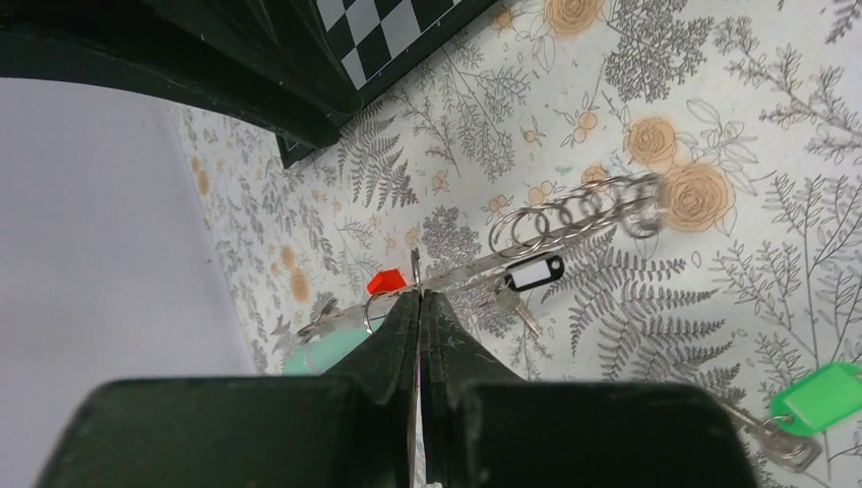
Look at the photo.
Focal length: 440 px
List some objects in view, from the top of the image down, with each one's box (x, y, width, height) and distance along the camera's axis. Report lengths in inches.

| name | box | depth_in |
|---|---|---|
| key with black tag | [503, 253, 62, 40] | 12.4 |
| red plastic object | [367, 268, 40, 27] | 15.9 |
| key with black tag | [494, 287, 49, 51] | 13.4 |
| mint green object | [771, 363, 91, 73] | 8.5 |

